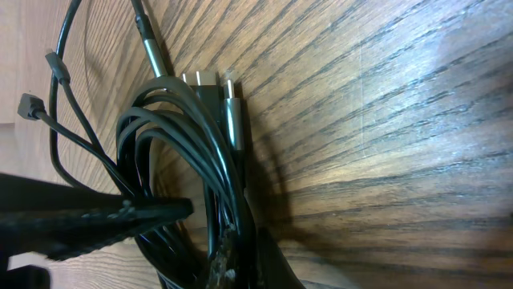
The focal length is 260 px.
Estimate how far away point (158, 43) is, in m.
0.145
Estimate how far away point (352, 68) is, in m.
0.076
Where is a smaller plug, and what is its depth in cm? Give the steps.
Location: (30, 107)
Edge pixels: (28, 119), (36, 96)
Size in the image = √((36 − 28)² + (119 − 96)²) = 24 px
Real size ≈ 1.7 cm
Distance from the camera = focal length × real size / size in the image = 260 × 1.7 / 24 = 18.4 cm
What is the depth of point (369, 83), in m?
0.073
